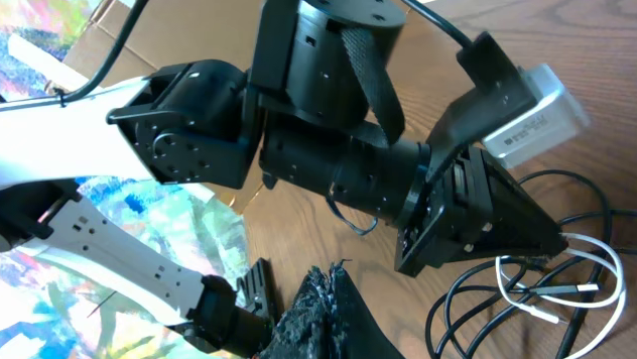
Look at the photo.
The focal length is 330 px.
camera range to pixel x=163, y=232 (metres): 0.98
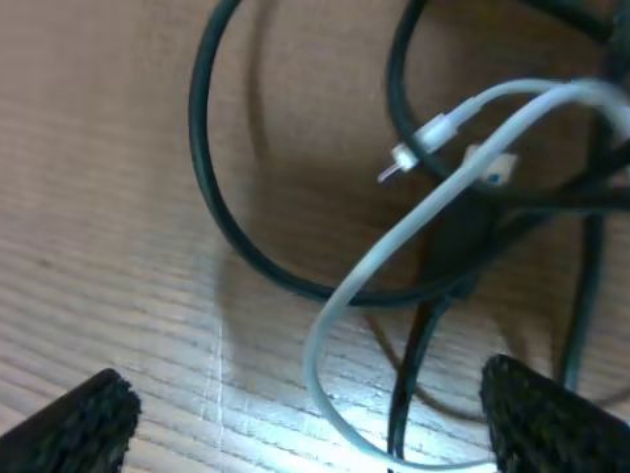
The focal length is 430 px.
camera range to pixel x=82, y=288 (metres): 0.14
